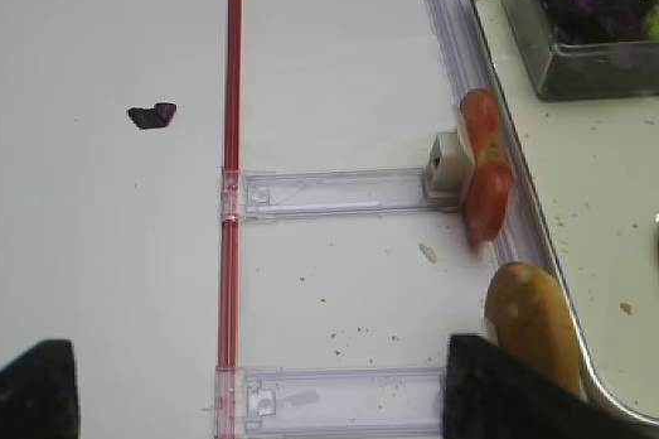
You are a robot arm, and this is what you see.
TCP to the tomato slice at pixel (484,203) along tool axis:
8.8 inches
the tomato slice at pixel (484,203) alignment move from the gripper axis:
right by 5.0 inches, then down by 1.5 inches
